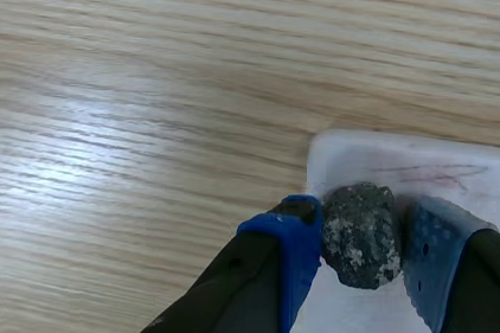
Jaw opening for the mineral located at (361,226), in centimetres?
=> I'd estimate 2.1 centimetres.
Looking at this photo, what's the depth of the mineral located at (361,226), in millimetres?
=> Somewhere near 127 millimetres.
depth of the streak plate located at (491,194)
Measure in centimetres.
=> Its depth is about 11.9 centimetres.
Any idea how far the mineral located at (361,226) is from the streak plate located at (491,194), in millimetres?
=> Roughly 34 millimetres in a straight line.
